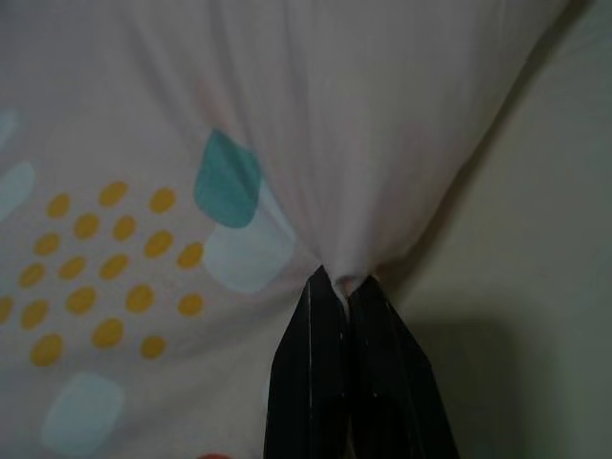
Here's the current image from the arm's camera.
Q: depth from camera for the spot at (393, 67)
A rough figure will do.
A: 97 mm
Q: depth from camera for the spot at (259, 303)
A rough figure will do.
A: 111 mm
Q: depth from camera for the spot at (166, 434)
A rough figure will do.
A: 105 mm
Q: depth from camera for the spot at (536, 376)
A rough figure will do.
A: 136 mm
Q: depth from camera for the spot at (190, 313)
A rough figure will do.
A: 115 mm
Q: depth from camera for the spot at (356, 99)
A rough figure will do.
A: 95 mm
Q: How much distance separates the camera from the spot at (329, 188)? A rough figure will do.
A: 96 mm
